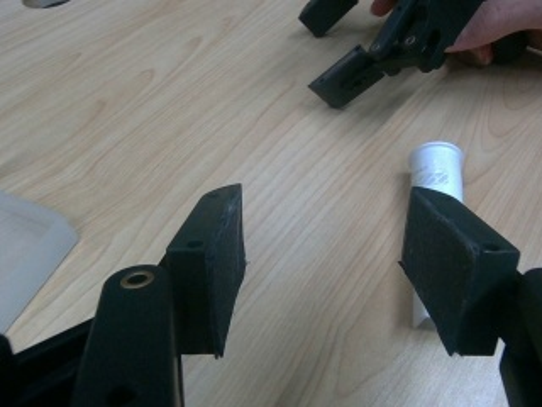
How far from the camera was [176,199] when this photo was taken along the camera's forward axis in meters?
0.200

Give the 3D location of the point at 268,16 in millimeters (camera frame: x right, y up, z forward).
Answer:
(-2, 154, 301)

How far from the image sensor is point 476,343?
2.94 inches

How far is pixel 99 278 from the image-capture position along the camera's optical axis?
6.96 inches

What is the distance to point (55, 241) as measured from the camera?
0.177 metres

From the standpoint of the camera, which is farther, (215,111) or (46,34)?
(46,34)

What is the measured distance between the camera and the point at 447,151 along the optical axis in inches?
6.86

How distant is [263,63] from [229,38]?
0.044 metres

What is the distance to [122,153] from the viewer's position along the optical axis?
8.76 inches

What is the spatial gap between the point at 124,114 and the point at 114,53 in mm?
74

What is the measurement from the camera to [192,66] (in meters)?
0.267

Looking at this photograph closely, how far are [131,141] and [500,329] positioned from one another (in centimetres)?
21.4

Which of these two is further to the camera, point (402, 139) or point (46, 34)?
point (46, 34)

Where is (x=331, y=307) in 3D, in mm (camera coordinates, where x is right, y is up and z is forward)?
(27, -46, 161)

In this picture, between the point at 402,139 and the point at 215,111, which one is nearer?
the point at 402,139

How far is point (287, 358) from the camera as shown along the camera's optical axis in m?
0.150

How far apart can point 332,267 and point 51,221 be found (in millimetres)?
139

